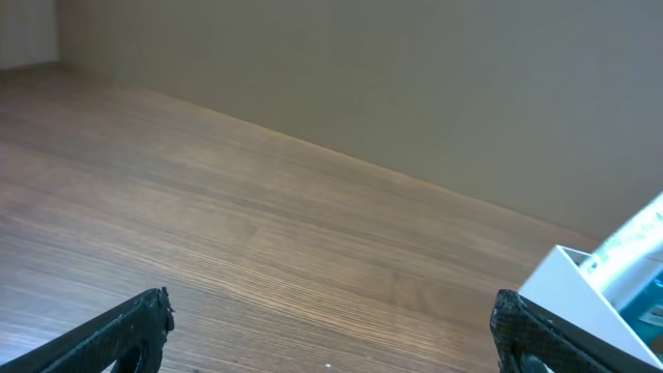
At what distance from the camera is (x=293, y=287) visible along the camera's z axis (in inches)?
12.79

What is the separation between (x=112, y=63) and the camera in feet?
1.981

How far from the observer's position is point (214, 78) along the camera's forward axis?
1.961 feet

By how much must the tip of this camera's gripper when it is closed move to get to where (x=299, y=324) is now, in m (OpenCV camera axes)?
(-0.027, 0.086, 0.197)

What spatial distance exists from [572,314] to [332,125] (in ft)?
1.460

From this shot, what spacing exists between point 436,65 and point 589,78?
0.793ft

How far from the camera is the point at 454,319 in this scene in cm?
35.3

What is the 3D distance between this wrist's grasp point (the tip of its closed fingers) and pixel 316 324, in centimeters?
22.1

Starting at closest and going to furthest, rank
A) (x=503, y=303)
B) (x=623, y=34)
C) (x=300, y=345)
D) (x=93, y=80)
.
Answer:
(x=503, y=303) → (x=300, y=345) → (x=623, y=34) → (x=93, y=80)

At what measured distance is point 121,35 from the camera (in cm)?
58.0

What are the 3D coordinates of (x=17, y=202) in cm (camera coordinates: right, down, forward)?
(-29.5, 1.4, 31.1)

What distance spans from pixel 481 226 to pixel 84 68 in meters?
0.758

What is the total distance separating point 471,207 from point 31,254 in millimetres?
596

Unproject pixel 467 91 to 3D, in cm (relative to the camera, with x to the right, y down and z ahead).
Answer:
(22.7, -16.0, 56.1)

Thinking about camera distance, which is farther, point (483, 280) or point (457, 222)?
point (457, 222)

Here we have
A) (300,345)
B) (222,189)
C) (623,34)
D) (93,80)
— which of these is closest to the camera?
(300,345)

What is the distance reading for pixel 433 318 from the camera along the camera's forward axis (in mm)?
345

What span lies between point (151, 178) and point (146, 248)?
120mm

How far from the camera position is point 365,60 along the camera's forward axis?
21.92 inches

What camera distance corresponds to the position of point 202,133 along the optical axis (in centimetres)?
53.7

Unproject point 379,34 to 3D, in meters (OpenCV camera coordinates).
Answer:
(0.076, -0.244, 0.536)

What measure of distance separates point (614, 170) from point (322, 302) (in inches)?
23.58

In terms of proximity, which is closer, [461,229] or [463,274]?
[463,274]

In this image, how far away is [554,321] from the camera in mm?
72

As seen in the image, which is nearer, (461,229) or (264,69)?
(461,229)

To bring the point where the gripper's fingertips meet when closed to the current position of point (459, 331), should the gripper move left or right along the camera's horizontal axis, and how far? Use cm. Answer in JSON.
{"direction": "right", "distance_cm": 13.1}

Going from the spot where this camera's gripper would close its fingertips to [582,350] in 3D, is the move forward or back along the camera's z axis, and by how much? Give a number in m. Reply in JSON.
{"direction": "back", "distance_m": 0.033}
